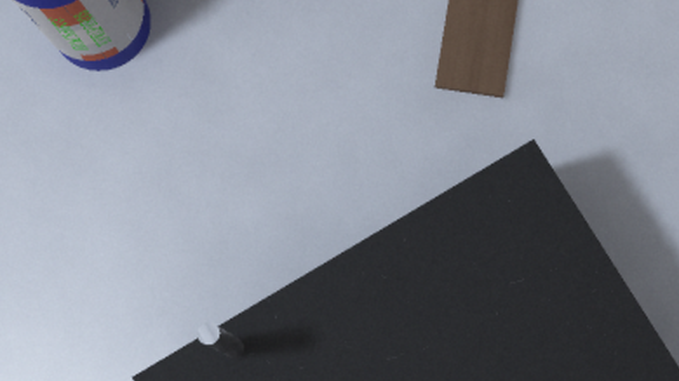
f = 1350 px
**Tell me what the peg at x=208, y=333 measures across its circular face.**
approximately 0.7 cm

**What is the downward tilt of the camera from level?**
approximately 78°

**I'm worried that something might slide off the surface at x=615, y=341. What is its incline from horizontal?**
approximately 0°

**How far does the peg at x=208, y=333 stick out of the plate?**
approximately 5.5 cm

